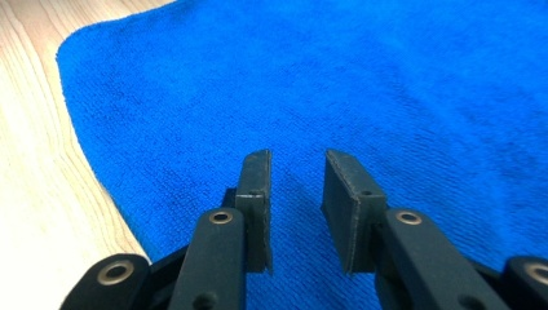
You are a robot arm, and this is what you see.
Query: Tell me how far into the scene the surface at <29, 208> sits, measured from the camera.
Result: Close to 13.0 centimetres.
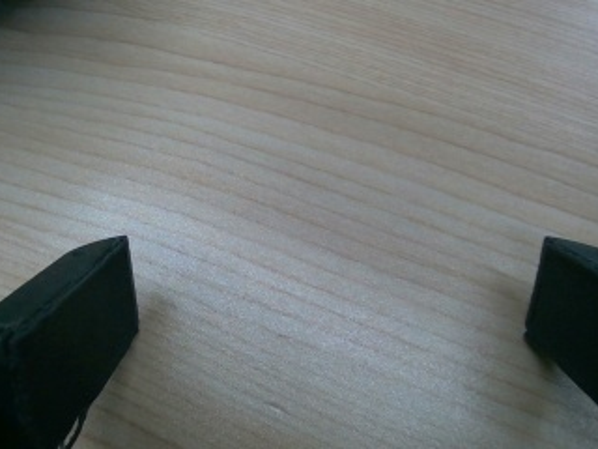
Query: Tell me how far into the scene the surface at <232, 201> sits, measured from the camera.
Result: Close to 11.2 centimetres.
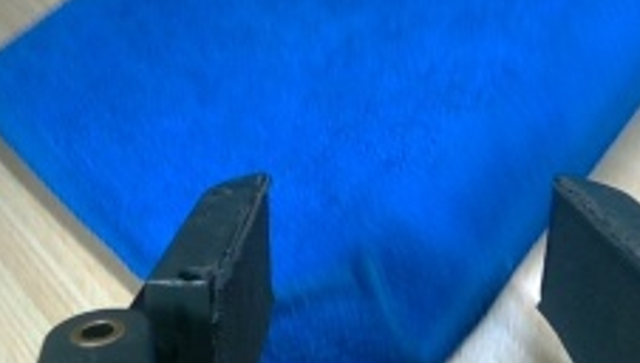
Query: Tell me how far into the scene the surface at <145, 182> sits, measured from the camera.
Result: Close to 15.9 centimetres.
